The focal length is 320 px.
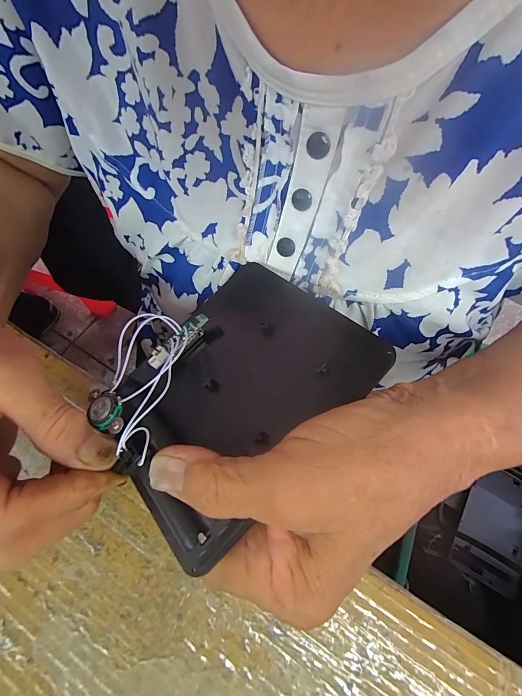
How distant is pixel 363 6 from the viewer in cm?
11.8

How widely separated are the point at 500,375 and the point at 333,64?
0.159 metres

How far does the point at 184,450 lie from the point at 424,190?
0.161m

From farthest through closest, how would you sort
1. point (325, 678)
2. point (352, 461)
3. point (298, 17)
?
point (325, 678) → point (298, 17) → point (352, 461)

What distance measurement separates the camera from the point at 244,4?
0.126m

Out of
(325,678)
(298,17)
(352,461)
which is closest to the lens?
(352,461)

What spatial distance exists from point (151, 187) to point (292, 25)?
0.116 m

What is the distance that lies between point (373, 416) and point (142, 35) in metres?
0.191

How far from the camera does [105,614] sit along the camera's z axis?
0.179 meters

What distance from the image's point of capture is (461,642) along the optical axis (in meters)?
0.173

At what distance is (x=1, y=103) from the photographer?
21.7 cm

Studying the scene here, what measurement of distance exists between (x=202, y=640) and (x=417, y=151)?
0.883 feet

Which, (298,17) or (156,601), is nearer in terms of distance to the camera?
(298,17)

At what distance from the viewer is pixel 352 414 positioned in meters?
0.119

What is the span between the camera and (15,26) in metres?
0.180

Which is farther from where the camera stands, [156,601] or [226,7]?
[156,601]

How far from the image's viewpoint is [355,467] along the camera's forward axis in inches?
4.09

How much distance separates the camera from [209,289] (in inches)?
9.14

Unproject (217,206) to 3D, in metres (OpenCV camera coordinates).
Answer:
(-0.027, -0.089, 0.199)

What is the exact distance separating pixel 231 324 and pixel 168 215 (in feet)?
0.284

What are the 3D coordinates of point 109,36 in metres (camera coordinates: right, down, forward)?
(-0.078, -0.160, 0.162)

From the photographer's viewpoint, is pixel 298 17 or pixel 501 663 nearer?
pixel 298 17

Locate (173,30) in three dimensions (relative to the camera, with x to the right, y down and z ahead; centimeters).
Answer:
(-4.0, -14.6, 14.5)
